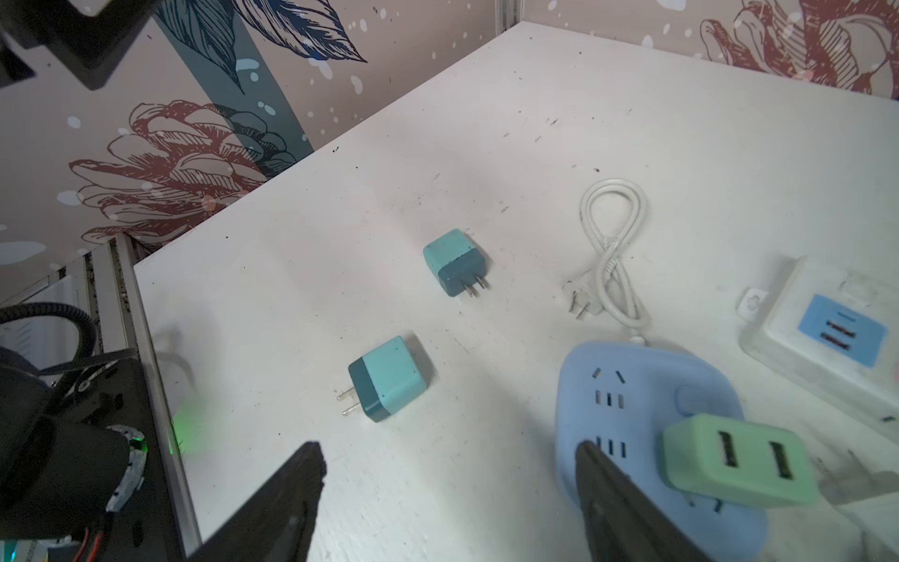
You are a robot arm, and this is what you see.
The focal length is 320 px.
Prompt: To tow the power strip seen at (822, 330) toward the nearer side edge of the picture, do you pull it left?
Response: no

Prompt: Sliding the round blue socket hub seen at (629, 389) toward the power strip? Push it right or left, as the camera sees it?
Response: right

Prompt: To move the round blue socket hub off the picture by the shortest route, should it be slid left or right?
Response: right

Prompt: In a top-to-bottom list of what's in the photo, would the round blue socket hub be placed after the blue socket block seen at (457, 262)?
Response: yes

